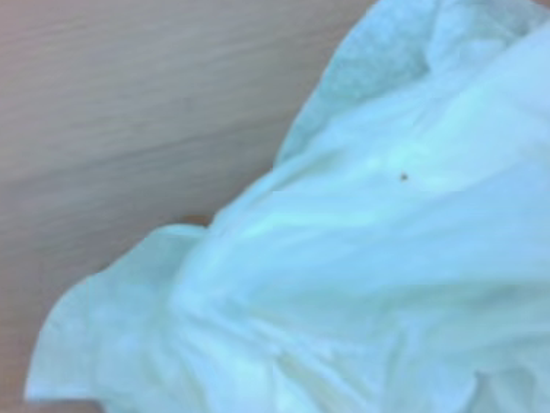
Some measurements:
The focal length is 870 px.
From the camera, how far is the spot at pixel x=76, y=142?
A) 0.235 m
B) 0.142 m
B) 0.142 m
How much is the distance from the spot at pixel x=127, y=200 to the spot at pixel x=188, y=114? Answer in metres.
0.017 m
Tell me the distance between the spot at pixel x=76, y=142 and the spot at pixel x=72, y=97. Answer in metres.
0.007 m
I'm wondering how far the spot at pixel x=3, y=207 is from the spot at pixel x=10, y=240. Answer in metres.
0.005 m
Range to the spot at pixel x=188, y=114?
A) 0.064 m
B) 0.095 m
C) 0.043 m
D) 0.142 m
D) 0.142 m
